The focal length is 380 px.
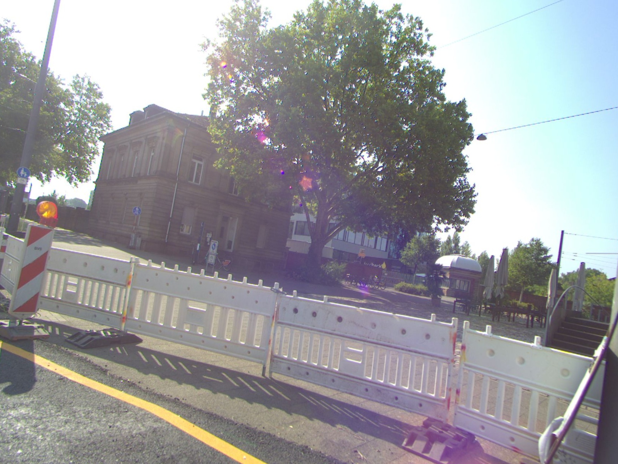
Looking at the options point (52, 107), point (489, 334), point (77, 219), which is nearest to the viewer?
point (489, 334)

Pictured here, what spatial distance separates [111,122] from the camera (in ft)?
138

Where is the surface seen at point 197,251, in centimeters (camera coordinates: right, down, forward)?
(-881, 147, 3027)

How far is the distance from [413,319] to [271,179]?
41.9 feet

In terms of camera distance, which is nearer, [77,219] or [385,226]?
[385,226]

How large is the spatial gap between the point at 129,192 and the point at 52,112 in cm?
1632

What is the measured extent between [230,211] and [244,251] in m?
3.73

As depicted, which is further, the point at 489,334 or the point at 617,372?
the point at 489,334

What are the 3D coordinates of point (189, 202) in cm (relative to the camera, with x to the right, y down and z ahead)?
(-917, -216, 2965)

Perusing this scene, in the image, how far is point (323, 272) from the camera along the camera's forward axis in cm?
3061

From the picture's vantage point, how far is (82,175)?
1729 inches

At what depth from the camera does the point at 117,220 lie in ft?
108

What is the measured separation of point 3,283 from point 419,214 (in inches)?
1143

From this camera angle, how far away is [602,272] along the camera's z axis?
49115 mm

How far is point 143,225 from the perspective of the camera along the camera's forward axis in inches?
1133

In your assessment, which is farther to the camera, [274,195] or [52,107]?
[52,107]

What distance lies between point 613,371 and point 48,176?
62.0 metres

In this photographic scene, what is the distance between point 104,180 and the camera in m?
36.8

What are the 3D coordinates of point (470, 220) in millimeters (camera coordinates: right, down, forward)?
(11140, -778, 26070)

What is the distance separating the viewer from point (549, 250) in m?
41.3

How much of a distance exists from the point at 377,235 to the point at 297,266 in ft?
40.8

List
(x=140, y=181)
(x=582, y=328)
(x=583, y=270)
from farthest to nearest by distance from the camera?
1. (x=140, y=181)
2. (x=583, y=270)
3. (x=582, y=328)

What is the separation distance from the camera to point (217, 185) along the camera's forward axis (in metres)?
31.3
